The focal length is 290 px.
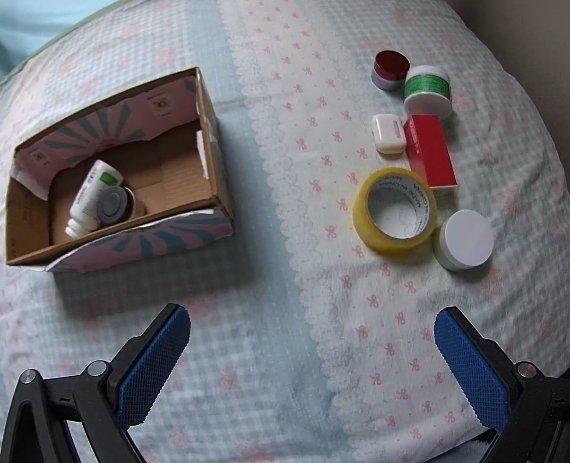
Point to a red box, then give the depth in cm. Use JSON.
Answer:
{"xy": [429, 155], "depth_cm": 31.7}

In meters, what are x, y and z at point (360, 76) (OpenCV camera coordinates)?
(0.110, -0.235, 0.386)

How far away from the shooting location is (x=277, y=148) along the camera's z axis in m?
0.37

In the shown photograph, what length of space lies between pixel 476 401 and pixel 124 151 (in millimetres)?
454

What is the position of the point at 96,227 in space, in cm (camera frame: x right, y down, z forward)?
(-24.9, -0.4, 32.4)

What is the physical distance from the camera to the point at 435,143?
319mm

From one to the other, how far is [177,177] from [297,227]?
0.17 m

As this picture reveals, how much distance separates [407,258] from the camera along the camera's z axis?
32.2 centimetres

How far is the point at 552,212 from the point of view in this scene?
12.55 inches

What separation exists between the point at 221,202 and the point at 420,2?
60.7 centimetres

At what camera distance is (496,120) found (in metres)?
0.36

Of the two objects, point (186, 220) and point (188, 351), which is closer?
point (186, 220)

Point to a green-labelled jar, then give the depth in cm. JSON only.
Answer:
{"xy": [427, 90], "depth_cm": 30.9}

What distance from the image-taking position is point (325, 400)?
0.29 m

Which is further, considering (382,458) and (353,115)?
(353,115)

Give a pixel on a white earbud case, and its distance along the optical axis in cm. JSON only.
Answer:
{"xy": [388, 133], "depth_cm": 34.5}

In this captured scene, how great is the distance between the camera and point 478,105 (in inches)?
14.31

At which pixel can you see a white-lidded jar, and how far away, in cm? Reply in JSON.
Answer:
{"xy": [464, 240], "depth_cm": 28.5}

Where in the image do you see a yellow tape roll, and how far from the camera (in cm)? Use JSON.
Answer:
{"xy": [393, 210], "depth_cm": 34.4}

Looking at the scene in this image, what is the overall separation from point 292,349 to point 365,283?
111 mm

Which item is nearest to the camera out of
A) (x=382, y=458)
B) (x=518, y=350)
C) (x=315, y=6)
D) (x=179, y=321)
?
(x=179, y=321)

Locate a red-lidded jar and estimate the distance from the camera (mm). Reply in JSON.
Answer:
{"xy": [390, 68], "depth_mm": 347}

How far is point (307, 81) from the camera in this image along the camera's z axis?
0.39 m
